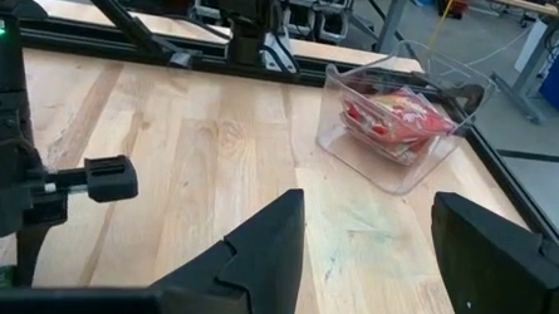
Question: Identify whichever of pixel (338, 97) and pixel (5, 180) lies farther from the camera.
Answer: pixel (338, 97)

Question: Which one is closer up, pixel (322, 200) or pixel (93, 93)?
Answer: pixel (322, 200)

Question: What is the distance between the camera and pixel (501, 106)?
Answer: about 289.4 centimeters

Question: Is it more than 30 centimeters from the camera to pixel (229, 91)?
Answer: yes

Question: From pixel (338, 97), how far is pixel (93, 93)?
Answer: about 32.7 centimeters

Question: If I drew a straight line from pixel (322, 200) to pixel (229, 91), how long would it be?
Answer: about 25.3 centimeters

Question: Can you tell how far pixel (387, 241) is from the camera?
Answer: about 43.2 centimeters

